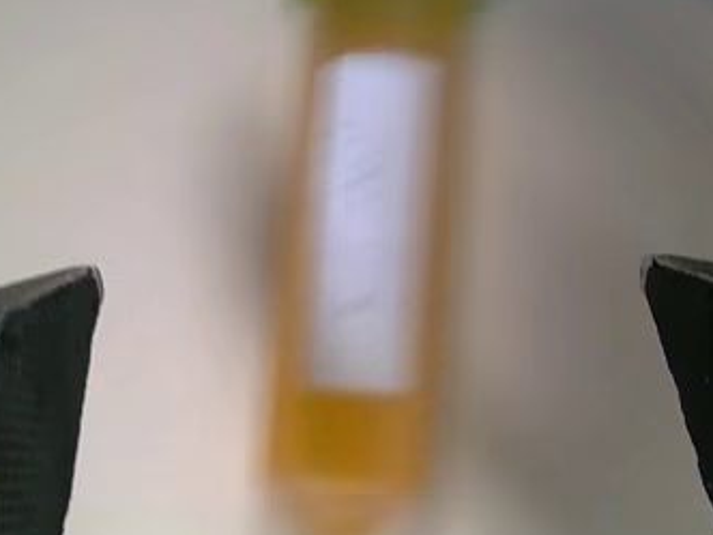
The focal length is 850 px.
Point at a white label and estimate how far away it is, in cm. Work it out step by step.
Location: (379, 97)
Edge pixels: (360, 392), (380, 55)
Apparent size = √((380 − 360)² + (392 − 55)²) = 338 px
Actual size ≈ 5.5 cm
Depth = focal length × actual size / apparent size = 850 × 5.5 / 338 = 13.8 cm
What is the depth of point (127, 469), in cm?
15.3
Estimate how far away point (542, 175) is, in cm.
16.2
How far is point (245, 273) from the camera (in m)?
0.161
